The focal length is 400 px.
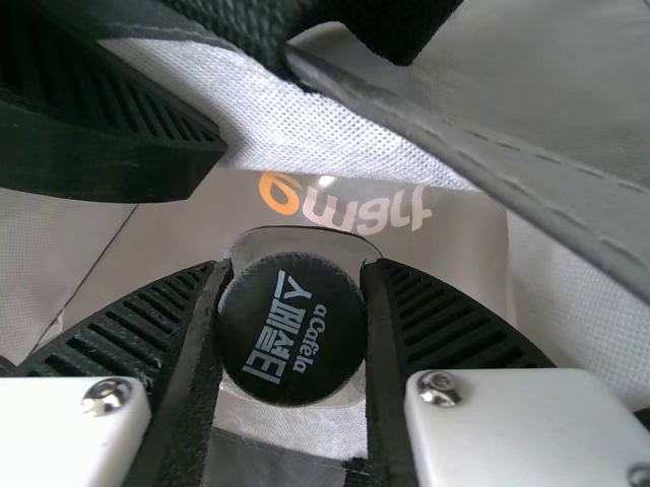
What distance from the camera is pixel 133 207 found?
23.6 centimetres

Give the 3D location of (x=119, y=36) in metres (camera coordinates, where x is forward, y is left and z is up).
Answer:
(0.090, 0.047, 0.047)

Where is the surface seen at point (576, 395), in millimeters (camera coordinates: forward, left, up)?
(61, -39, -24)

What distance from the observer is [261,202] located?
0.946ft

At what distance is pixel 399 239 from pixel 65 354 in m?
0.232

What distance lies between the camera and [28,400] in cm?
6.1

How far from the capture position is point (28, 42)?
0.078 metres

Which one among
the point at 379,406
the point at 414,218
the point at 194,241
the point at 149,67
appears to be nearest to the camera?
the point at 379,406

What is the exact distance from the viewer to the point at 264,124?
0.327ft

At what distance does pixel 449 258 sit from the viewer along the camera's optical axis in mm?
249

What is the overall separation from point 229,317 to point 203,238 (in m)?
0.166

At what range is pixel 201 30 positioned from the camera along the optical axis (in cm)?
8.1

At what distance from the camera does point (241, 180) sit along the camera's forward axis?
290 mm

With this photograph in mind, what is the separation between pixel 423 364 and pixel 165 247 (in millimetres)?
197

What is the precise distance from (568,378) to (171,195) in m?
0.097

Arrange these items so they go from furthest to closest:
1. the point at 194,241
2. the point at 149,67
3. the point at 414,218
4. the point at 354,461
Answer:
the point at 414,218 > the point at 194,241 > the point at 354,461 > the point at 149,67

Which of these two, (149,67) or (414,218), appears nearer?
(149,67)

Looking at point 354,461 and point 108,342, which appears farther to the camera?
point 354,461

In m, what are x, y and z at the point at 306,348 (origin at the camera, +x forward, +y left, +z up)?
(0.094, 0.005, -0.025)

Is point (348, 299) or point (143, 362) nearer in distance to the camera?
point (143, 362)

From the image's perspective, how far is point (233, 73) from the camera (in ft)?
0.296

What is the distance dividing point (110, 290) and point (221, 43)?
6.55 inches
